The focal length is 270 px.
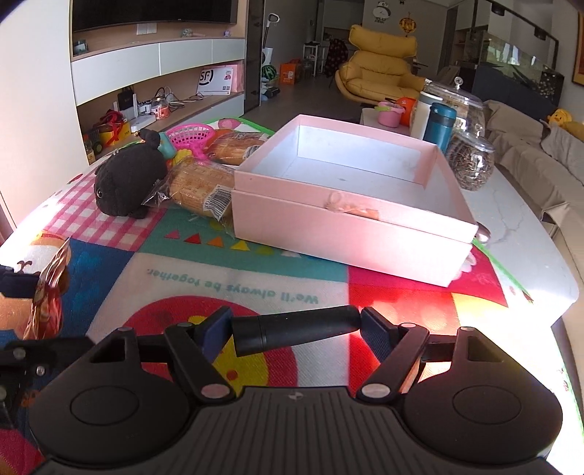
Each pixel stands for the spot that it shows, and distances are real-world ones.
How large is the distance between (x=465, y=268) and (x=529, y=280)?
0.35 m

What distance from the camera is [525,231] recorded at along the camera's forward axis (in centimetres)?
53.4

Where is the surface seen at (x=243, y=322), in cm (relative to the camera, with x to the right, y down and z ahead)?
(-2.3, 3.3, 11.4)

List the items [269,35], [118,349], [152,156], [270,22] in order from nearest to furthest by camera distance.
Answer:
[118,349] → [152,156] → [270,22] → [269,35]

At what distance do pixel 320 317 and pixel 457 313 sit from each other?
0.14 meters

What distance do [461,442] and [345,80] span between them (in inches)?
84.26

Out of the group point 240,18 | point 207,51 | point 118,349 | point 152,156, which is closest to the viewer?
point 118,349

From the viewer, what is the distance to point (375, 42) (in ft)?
6.17

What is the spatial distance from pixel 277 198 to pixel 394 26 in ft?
19.64

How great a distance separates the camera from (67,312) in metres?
0.16

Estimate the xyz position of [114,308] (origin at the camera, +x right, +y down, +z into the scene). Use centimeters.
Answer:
(-14.2, 4.9, 17.5)

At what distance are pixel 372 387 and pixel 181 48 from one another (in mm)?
1767

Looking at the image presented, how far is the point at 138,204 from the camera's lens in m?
0.24

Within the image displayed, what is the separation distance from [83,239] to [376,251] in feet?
0.96

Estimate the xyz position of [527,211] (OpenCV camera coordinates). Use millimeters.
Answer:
(735, -110, 624)

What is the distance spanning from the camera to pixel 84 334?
152mm

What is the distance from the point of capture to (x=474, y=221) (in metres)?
0.18

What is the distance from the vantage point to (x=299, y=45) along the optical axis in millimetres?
4201

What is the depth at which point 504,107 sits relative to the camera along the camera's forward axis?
55.89 inches

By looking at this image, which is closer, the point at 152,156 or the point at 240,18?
the point at 152,156

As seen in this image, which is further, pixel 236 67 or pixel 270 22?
pixel 270 22

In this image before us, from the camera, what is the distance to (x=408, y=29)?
3.77 meters

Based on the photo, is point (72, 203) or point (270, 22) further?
point (270, 22)
